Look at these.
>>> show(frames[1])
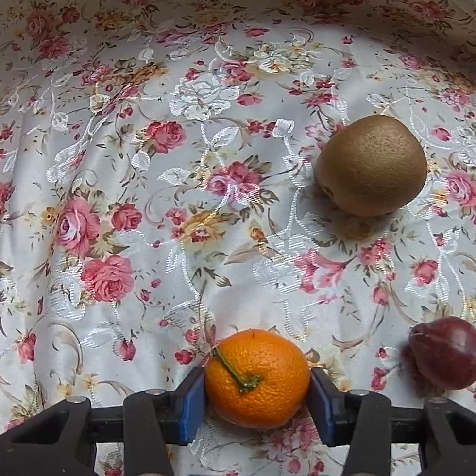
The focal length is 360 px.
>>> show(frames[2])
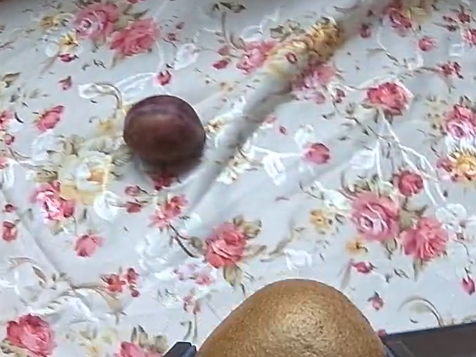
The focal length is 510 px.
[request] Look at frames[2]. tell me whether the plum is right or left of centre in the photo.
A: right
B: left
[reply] B: left
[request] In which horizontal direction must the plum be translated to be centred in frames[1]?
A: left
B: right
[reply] A: left
